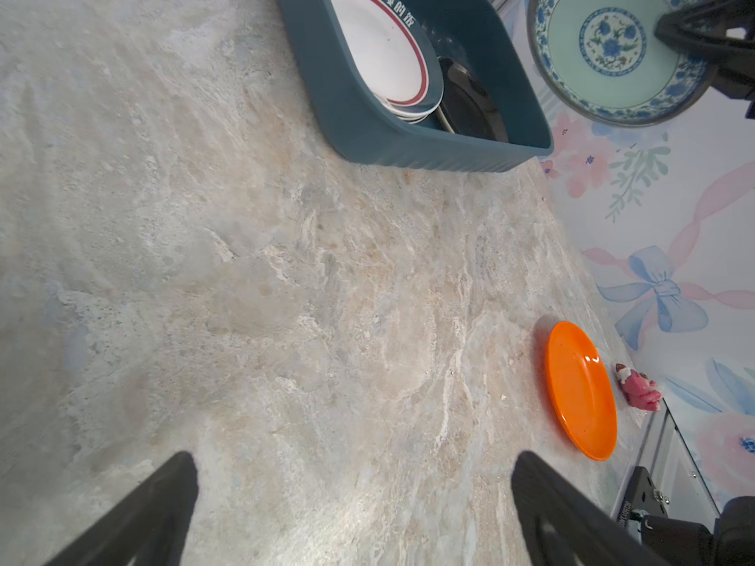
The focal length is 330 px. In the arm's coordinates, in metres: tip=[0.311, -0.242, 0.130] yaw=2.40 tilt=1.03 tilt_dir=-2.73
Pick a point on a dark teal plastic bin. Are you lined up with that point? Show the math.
Dark teal plastic bin: pixel (371, 138)
Where the gripper would land if it went straight down: (243, 452)
Gap right in the picture ≈ 0.058 m
Gap up in the picture ≈ 0.212 m
Picture right, in the arm's axes = (cos(yaw), sin(yaw)) = (cos(2.40), sin(2.40)) = (-0.737, 0.675)
Picture up, in the arm's axes = (-sin(yaw), cos(yaw)) = (-0.675, -0.737)
Move = gap right × picture right + gap up × picture up = 0.058 × (-0.737, 0.675) + 0.212 × (-0.675, -0.737) = (-0.186, -0.117) m
New position = tip + move = (0.311, -0.242) + (-0.186, -0.117) = (0.125, -0.359) m
Length of the move = √((-0.186)² + (-0.117)²) = 0.220 m
Lined up (within 0.02 m)? 0.220 ≥ 0.02, so no
